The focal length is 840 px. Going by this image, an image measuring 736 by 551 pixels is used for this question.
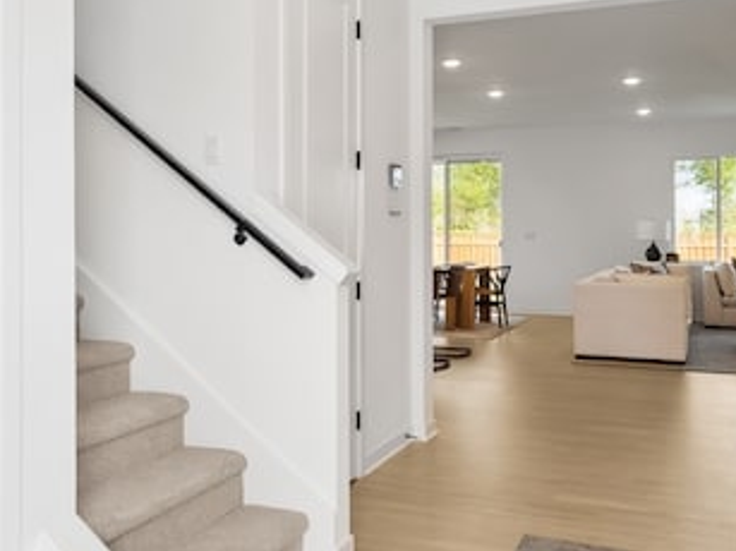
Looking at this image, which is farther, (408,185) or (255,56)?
(408,185)

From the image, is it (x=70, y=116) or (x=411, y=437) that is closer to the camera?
(x=70, y=116)

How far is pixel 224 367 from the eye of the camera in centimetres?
320

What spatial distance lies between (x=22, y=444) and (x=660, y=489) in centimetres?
303

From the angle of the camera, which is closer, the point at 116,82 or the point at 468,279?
the point at 116,82

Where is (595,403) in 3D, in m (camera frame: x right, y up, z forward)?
(1.55, -0.87, 5.94)

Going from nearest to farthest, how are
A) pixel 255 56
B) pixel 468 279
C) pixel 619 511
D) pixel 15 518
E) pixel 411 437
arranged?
pixel 15 518 < pixel 255 56 < pixel 619 511 < pixel 411 437 < pixel 468 279

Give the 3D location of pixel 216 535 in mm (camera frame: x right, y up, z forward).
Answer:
(-508, -861, 2839)

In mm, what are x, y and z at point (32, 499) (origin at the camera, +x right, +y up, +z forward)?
(-803, -532, 2002)

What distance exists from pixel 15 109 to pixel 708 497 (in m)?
3.38

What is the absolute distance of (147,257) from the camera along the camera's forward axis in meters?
3.31

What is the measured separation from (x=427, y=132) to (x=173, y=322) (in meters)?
2.25

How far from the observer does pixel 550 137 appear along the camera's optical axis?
12.5 m

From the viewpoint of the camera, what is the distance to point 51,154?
2023mm

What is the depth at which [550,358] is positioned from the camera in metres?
8.03

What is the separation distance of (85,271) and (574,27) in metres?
4.60

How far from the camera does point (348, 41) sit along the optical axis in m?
3.99

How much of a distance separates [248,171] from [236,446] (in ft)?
3.41

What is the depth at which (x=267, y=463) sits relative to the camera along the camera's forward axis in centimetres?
314

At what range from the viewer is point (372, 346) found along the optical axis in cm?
428

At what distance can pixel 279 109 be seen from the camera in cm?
330

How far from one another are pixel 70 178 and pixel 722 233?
11536 millimetres

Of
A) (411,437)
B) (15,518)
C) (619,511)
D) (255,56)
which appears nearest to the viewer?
(15,518)
